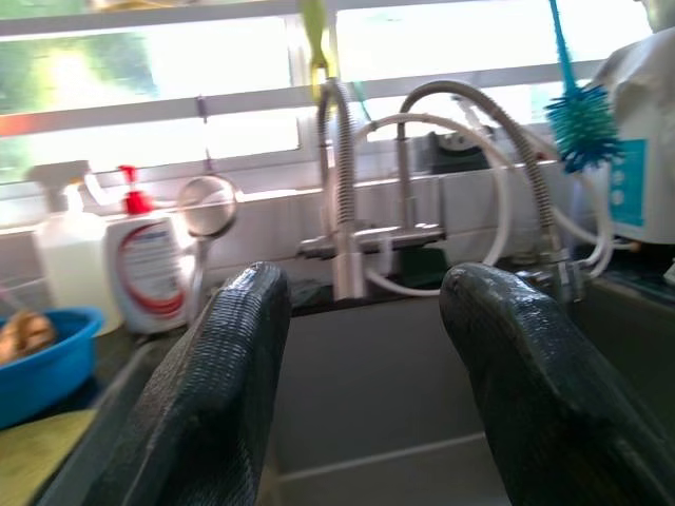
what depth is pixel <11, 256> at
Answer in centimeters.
about 49.4 centimeters

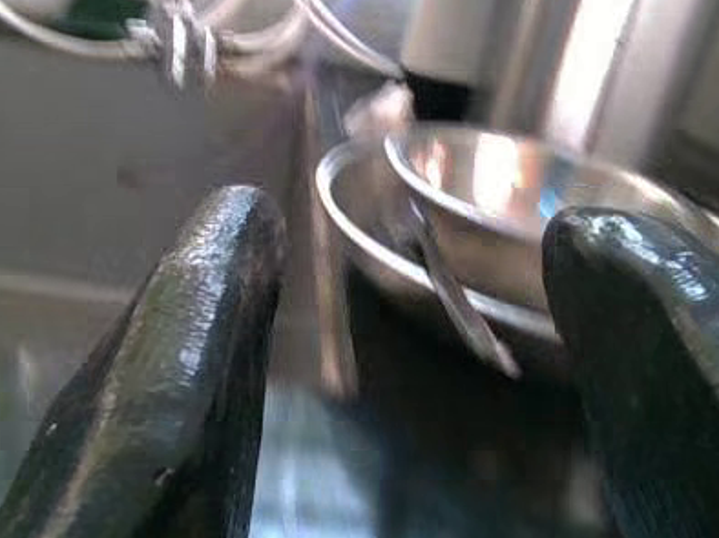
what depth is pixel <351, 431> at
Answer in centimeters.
about 19.8 centimeters

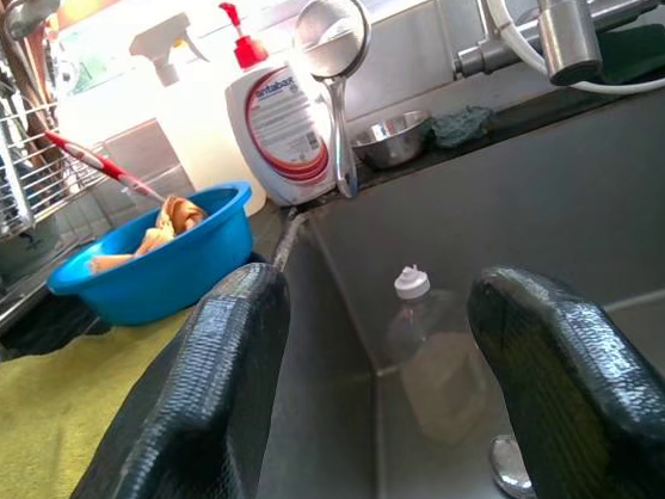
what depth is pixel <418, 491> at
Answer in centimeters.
about 41.1 centimeters

